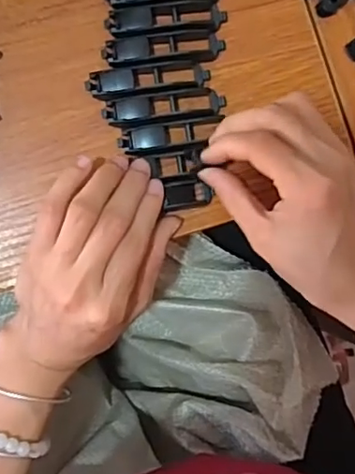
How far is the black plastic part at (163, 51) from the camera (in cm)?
34.9
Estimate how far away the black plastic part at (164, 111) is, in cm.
34.7
